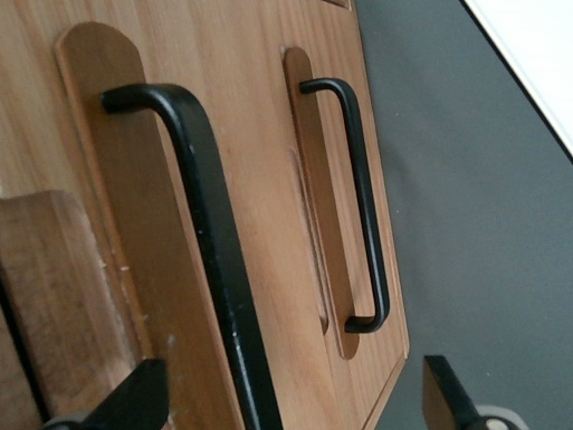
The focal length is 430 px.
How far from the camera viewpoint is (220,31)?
20.0cm

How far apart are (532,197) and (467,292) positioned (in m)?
0.103

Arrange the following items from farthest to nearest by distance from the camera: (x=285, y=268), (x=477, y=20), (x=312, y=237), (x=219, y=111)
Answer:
(x=477, y=20) > (x=312, y=237) > (x=285, y=268) > (x=219, y=111)

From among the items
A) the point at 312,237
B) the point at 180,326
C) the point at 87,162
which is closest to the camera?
the point at 87,162

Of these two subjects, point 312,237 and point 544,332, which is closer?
point 312,237

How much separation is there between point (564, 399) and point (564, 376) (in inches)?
0.91

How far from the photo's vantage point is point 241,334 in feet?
0.453

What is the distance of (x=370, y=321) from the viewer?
28.8 cm

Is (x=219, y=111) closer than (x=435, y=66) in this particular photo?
Yes

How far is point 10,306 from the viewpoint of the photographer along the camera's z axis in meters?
0.123

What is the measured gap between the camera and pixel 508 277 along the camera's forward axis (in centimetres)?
35.8

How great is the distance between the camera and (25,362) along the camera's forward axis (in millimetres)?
125

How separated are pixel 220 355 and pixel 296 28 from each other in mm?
202

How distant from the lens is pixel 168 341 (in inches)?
5.95

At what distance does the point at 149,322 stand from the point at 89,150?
0.191 feet

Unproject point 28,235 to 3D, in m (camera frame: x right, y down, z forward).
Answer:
(-0.074, 0.006, 0.128)

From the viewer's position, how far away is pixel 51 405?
5.09 inches

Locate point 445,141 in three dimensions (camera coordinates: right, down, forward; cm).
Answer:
(13.4, -6.2, 35.5)

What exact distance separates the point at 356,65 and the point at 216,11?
18.2 cm

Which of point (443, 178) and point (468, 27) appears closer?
point (468, 27)

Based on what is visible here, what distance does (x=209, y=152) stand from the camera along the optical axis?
132 mm

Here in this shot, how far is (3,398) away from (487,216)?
0.343 metres

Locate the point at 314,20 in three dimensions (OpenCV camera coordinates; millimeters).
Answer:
(19, -134, 294)
